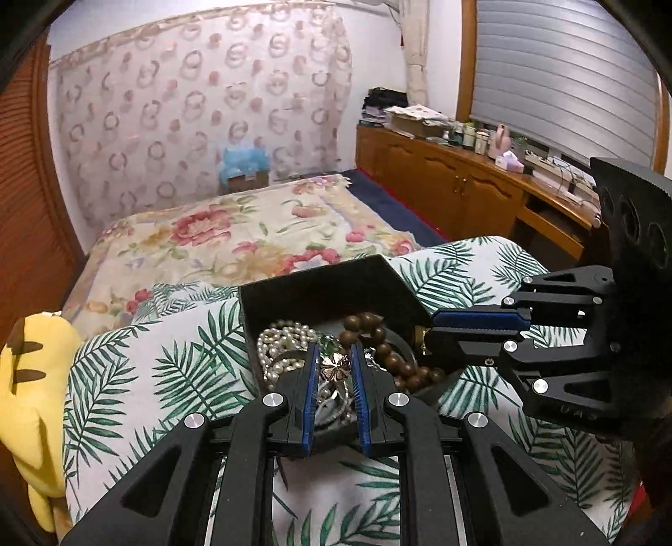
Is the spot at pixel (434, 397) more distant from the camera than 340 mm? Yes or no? No.
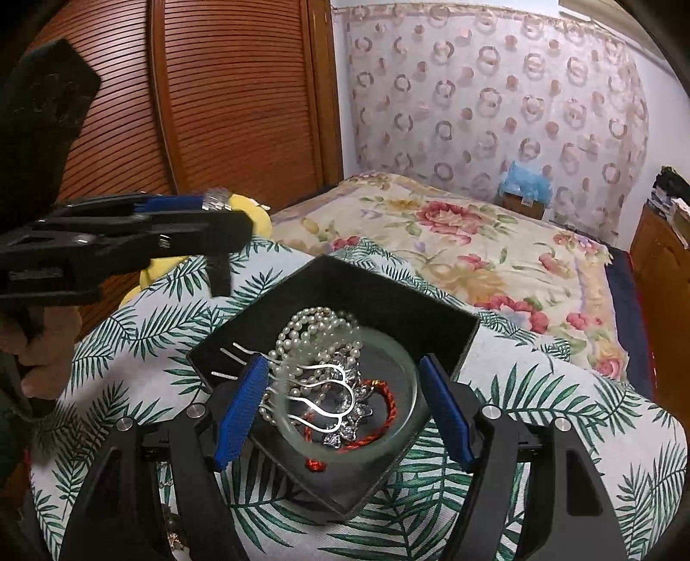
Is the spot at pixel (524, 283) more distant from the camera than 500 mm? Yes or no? Yes.
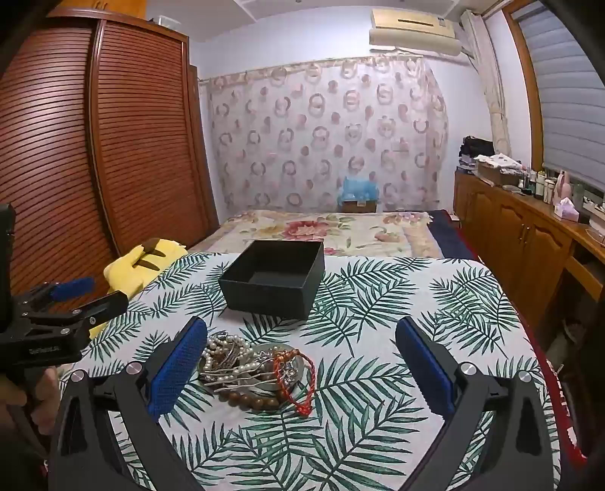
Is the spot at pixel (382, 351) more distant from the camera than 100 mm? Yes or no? Yes.
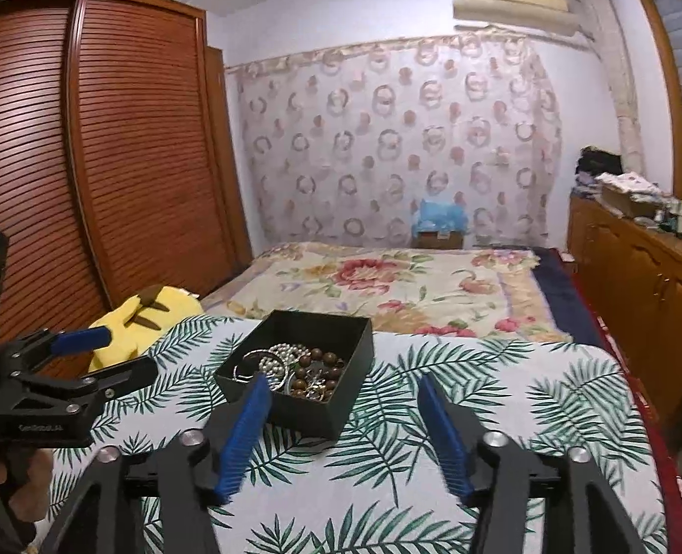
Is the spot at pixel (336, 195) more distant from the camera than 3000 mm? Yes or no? No.
